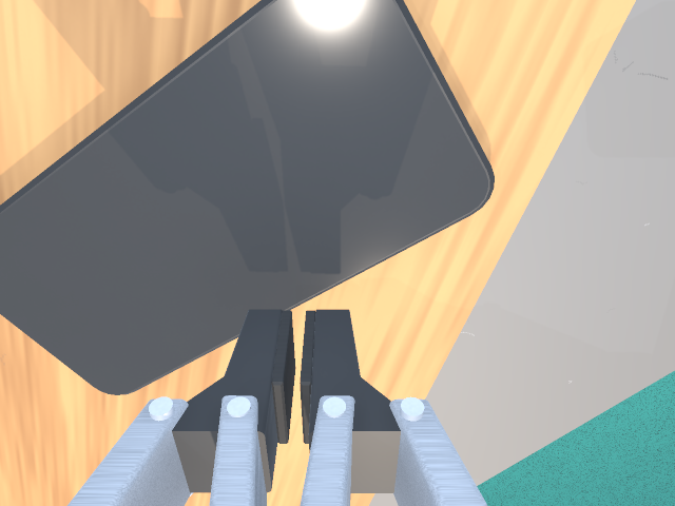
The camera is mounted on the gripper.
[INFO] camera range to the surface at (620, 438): 1.291 meters.
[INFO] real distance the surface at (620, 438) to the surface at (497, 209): 1.433 meters.
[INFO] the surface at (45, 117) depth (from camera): 0.130 meters.
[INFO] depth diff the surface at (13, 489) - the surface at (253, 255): 0.079 meters.
